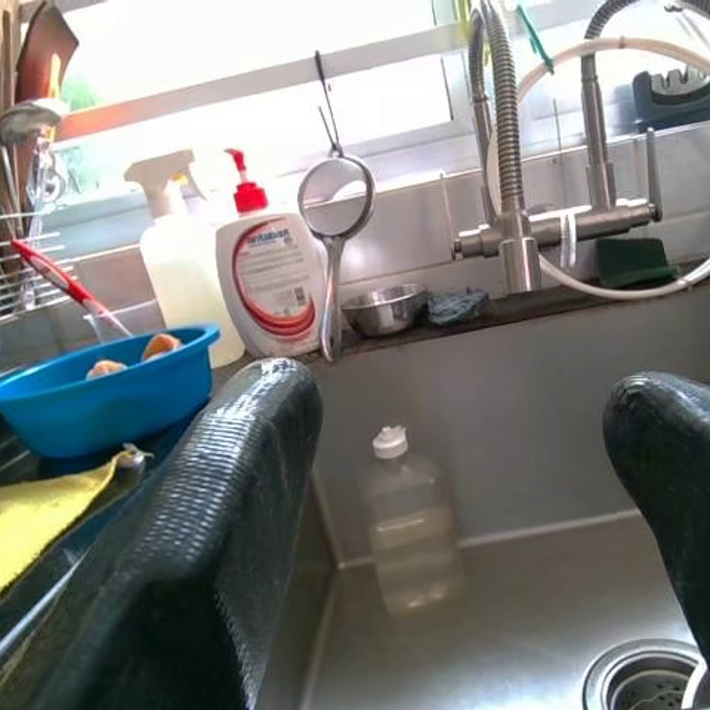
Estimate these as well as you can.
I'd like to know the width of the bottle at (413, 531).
0.077 meters
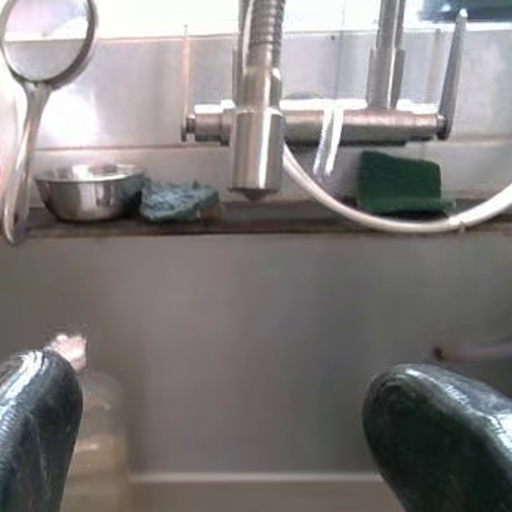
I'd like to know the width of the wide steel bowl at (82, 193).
0.073 meters
